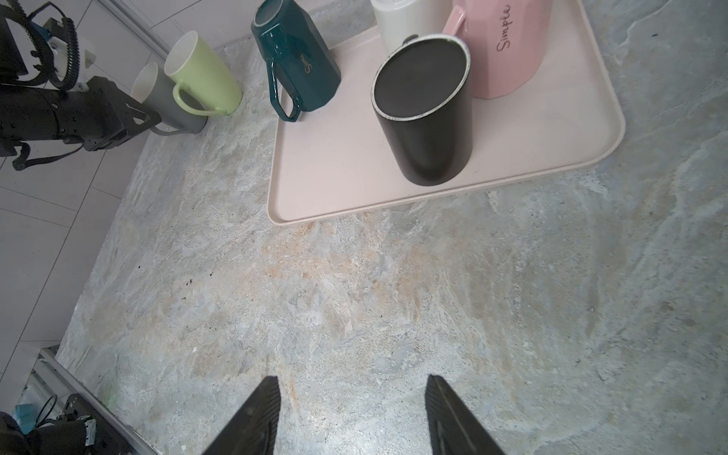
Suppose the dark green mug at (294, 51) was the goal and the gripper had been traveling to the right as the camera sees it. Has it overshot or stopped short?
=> overshot
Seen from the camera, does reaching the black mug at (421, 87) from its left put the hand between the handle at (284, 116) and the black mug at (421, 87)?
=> yes
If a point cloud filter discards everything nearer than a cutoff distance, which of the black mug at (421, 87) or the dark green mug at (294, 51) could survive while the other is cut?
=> the dark green mug
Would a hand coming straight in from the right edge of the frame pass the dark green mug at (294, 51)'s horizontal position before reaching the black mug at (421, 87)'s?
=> no
